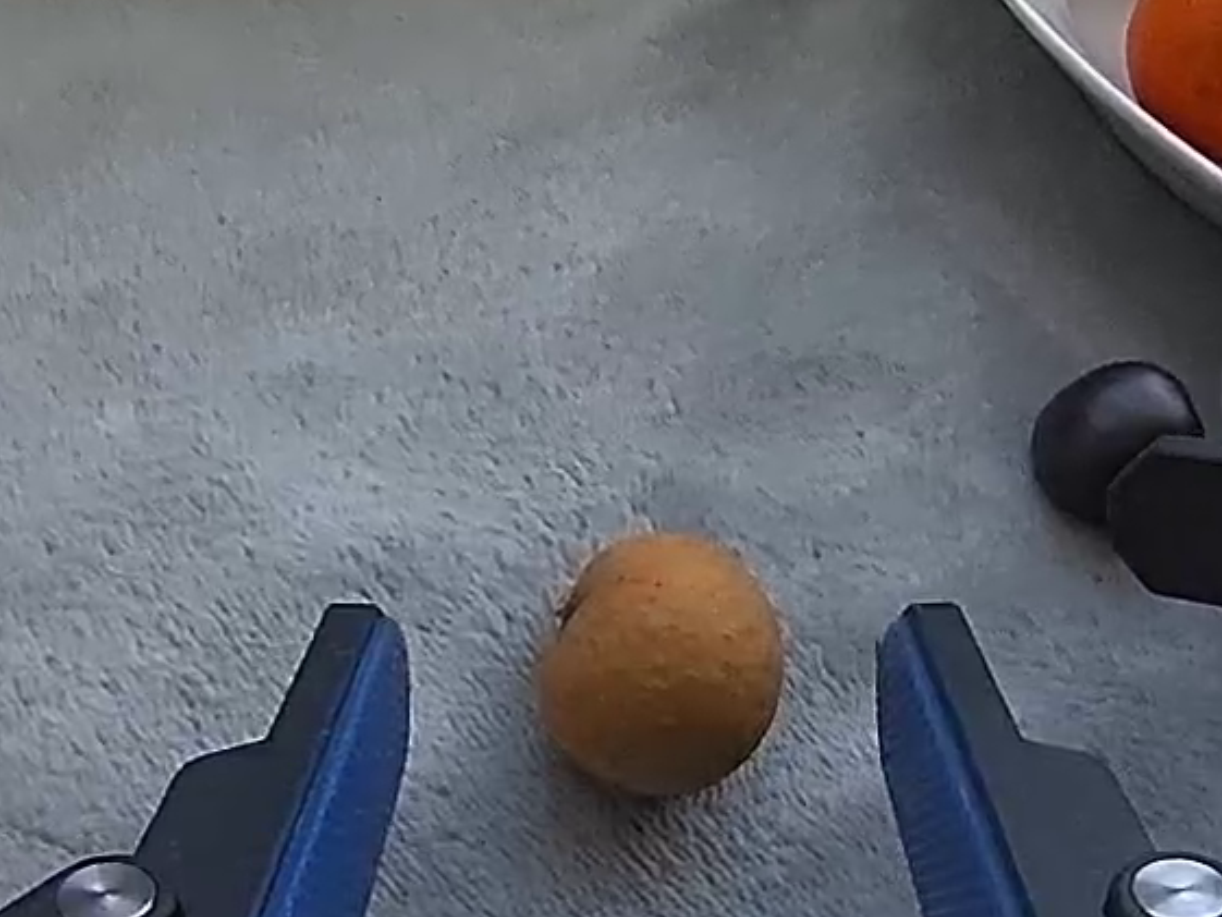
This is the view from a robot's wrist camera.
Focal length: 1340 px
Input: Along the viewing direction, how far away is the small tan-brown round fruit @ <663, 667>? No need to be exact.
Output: I'd estimate 0.12 m.
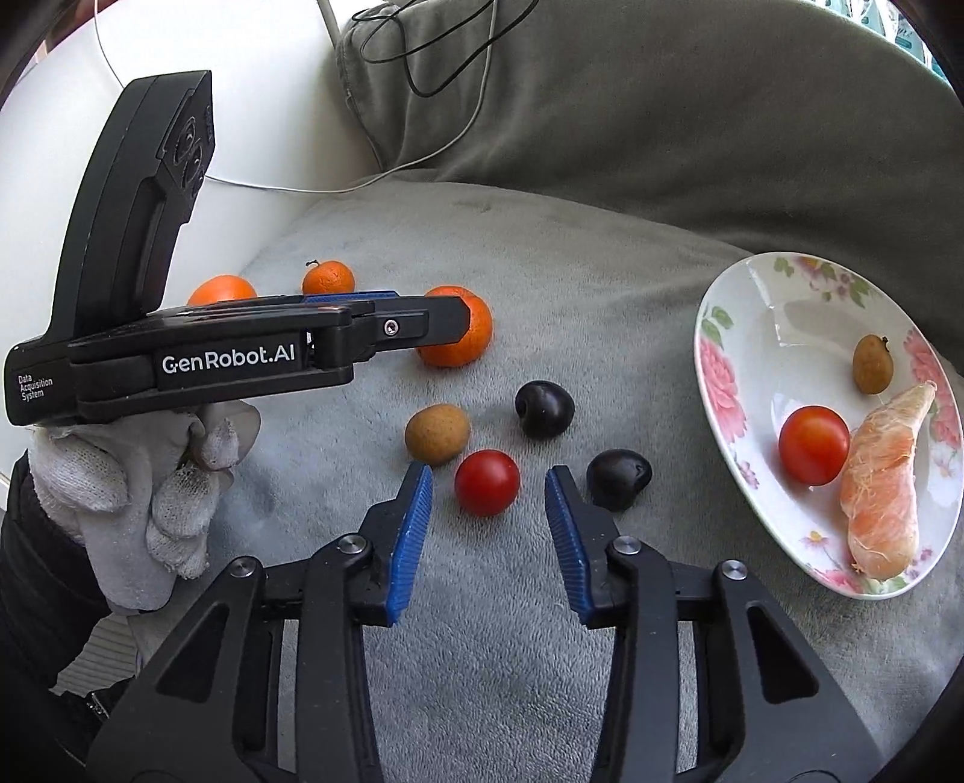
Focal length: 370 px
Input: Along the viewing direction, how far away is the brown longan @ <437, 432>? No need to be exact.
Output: I'd estimate 0.14 m.
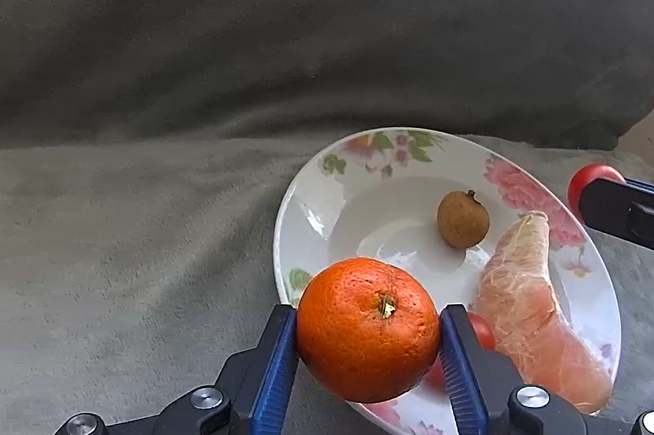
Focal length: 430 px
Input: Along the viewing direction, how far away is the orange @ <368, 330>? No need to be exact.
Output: I'd estimate 0.10 m.
